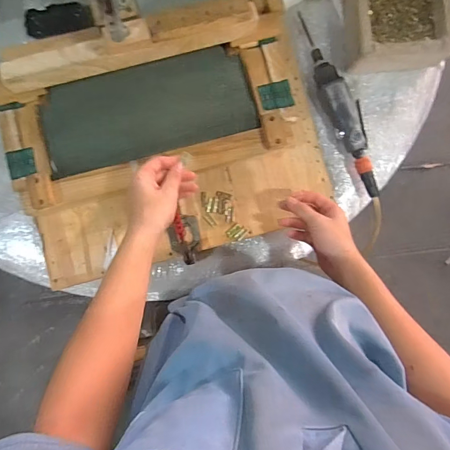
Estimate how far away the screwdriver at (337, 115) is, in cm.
66.7
